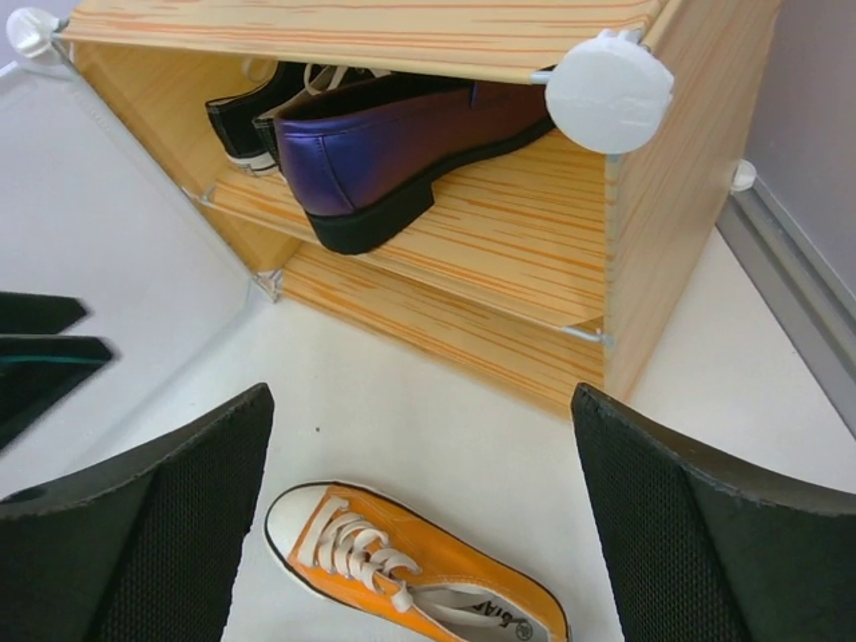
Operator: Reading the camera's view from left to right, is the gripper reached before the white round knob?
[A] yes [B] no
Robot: [A] yes
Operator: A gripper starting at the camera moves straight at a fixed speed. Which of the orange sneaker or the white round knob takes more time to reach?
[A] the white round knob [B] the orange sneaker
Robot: [B] the orange sneaker
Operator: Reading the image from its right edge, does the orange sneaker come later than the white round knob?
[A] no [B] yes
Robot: [B] yes
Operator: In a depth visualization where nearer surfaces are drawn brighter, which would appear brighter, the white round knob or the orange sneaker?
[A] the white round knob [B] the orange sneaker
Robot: [A] the white round knob
